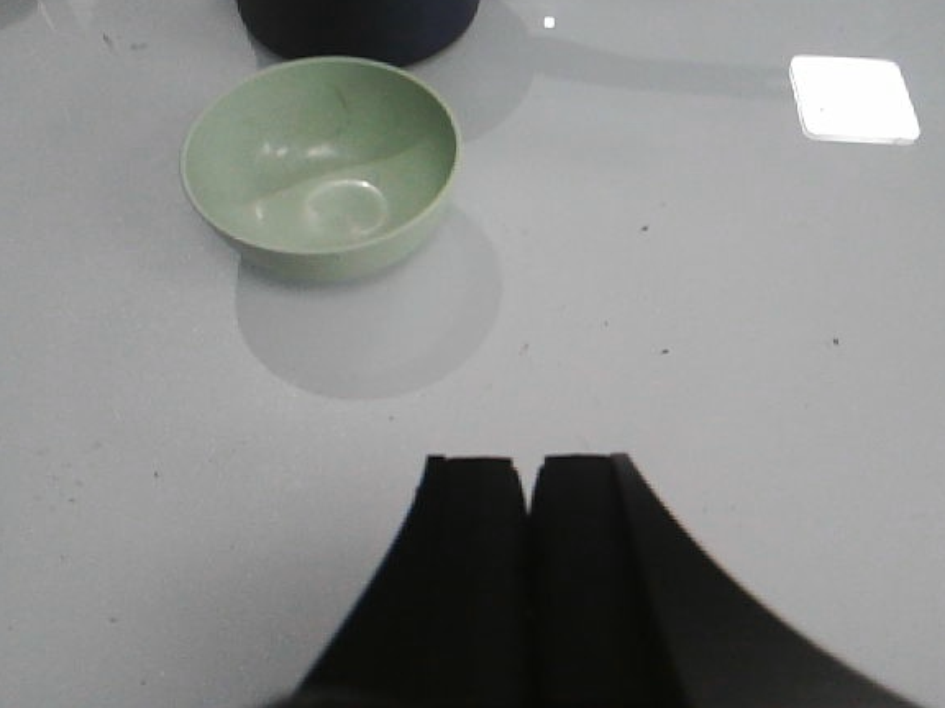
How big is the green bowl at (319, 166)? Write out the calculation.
Physical size ≈ 13.1 cm
Edge pixels: (181, 168), (455, 168)
Size in pixels = 455 − 181 = 274 px
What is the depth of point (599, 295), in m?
0.42
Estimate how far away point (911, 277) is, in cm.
43.9
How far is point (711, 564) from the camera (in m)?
0.09
